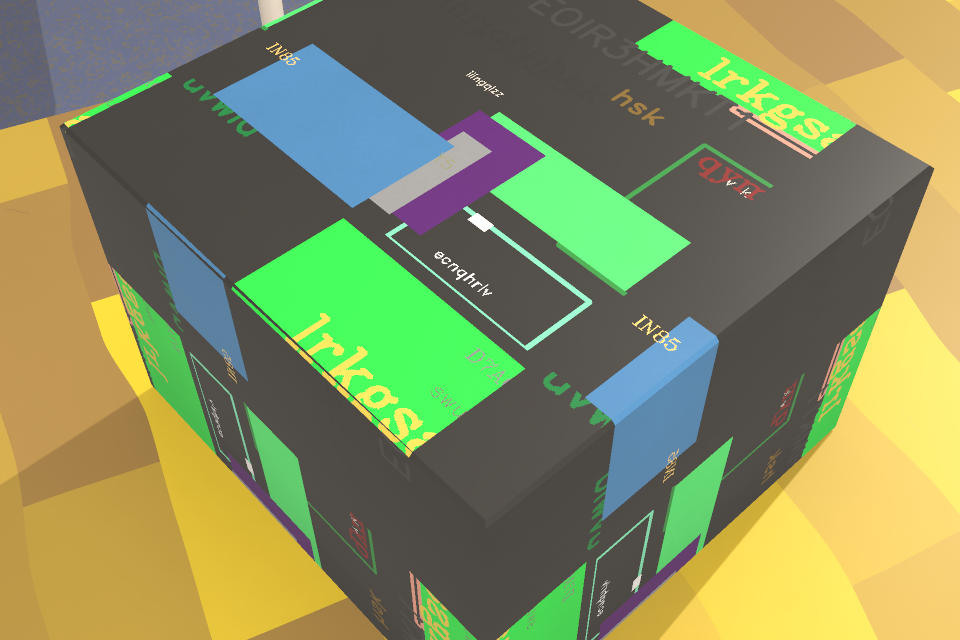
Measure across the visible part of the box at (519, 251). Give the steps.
True span ≈ 15.0 cm
Endpoints: (296, 9), (751, 502)
Span in the image = sqrt((751 - 296)^2 + (502 - 9)^2) = 671 px
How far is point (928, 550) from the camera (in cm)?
26.3
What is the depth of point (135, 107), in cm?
23.4
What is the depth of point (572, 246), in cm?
20.7
